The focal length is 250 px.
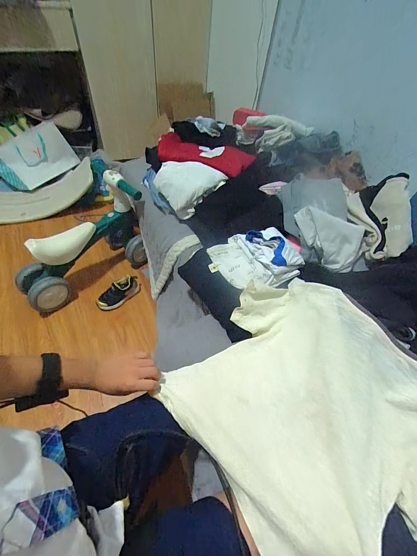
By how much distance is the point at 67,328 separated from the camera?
105.4 centimetres

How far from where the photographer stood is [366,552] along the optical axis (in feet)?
1.028

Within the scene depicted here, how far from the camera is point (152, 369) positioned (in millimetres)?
431

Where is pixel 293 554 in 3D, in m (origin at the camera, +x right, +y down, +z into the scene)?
(0.106, 0.347, 0.316)

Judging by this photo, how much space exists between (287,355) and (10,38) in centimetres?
186.7

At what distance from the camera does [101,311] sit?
1.068m

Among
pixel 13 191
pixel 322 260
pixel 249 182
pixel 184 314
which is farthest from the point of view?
pixel 13 191

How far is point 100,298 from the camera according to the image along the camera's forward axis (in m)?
1.076

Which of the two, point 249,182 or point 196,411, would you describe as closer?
point 196,411

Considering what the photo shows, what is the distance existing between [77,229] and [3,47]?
1.103 m

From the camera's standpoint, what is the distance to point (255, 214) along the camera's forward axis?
791 millimetres

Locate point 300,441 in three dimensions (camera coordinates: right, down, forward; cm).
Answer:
(14.5, 26.0, 39.9)

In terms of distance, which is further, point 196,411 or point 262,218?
point 262,218

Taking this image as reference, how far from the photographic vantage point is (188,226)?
0.852m

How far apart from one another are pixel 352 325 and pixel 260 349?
0.181 metres

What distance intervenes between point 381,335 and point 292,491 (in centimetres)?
28.4

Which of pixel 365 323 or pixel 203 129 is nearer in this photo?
pixel 365 323

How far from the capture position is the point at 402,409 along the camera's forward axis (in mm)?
410

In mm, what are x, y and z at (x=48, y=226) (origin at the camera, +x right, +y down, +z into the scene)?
(-925, -299, 1454)

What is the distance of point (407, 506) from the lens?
1.172 ft

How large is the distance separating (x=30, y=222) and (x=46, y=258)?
2.133 ft

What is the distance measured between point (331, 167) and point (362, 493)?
34.35 inches

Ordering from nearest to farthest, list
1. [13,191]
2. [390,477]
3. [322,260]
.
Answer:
[390,477] < [322,260] < [13,191]
